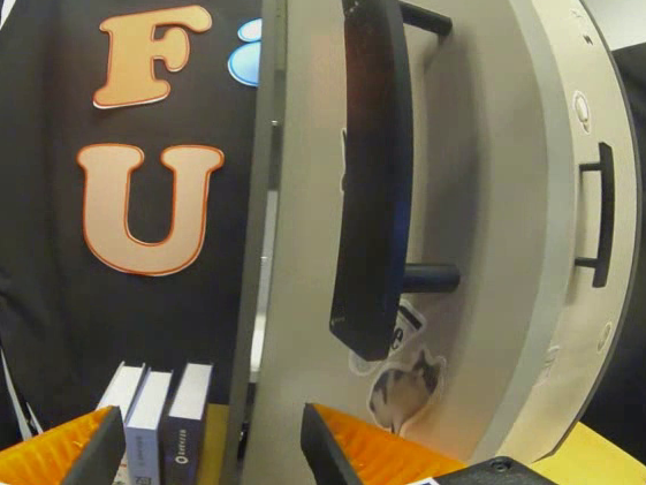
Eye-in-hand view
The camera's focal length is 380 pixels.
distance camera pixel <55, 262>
approximately 667 millimeters
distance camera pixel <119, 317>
approximately 714 millimeters
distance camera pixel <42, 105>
approximately 630 millimeters
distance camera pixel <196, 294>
approximately 742 millimeters
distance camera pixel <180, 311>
approximately 739 millimeters
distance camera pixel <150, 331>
approximately 732 millimeters
